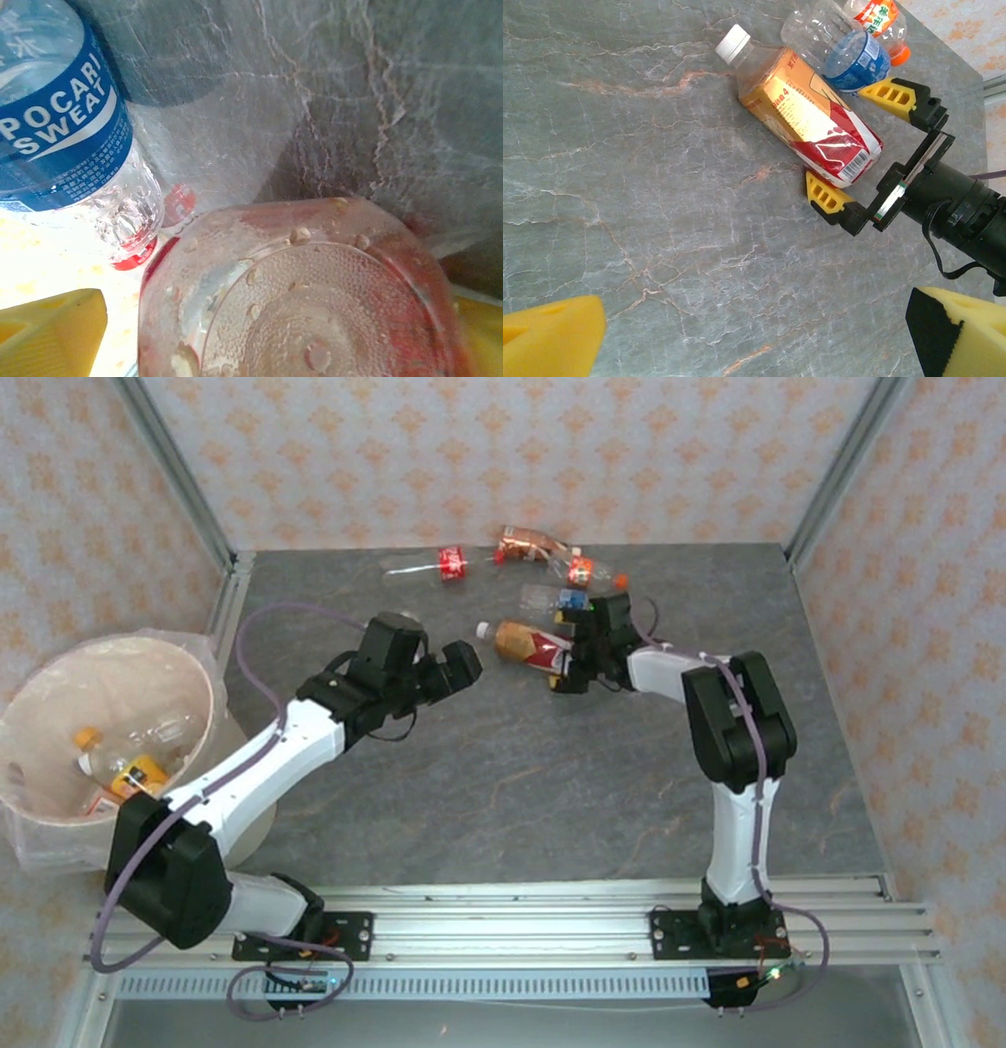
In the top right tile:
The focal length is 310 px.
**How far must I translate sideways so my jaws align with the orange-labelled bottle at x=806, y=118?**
0.045 metres to the right, roughly.

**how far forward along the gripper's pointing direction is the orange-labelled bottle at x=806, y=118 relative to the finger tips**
Roughly 0.204 metres ahead of the tips.

